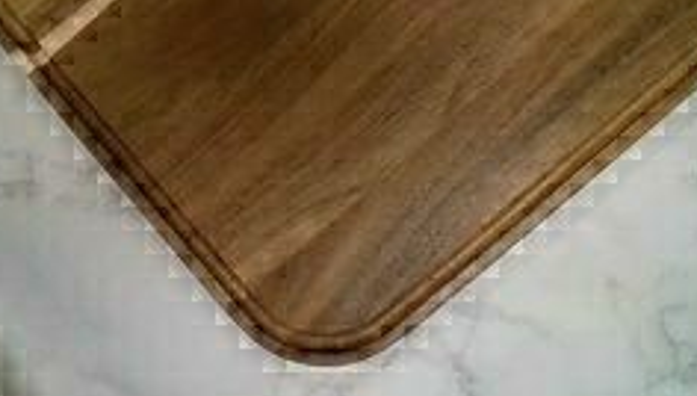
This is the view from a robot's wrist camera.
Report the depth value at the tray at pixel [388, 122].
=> Around 45.2 cm.
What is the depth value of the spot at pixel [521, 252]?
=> Estimated at 46.1 cm.
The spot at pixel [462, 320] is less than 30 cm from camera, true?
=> no
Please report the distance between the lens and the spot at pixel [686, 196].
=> The depth is 45.8 cm.
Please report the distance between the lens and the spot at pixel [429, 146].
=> I'd say 45.2 cm.
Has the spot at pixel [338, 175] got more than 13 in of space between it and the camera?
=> yes
